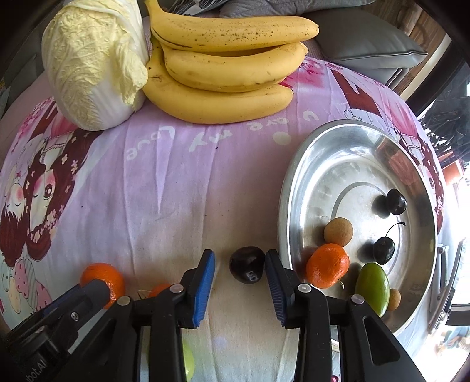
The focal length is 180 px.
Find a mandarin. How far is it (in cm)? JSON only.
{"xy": [327, 264], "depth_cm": 11.3}
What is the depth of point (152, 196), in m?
0.145
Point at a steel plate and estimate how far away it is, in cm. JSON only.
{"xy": [288, 187], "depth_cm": 12.3}
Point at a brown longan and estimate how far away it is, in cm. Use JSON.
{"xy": [337, 232], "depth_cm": 13.1}
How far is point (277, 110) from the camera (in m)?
0.179
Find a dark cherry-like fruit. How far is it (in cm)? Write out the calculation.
Position in the image: (246, 262)
Edge pixels: (247, 246), (247, 284)
Size in the image = 284 - 246 = 38 px
Real size: about 2.7 cm
Distance from the camera = focal length * real size / size in the image = 180 * 2.7 / 38 = 12.8 cm
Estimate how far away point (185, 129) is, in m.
0.167
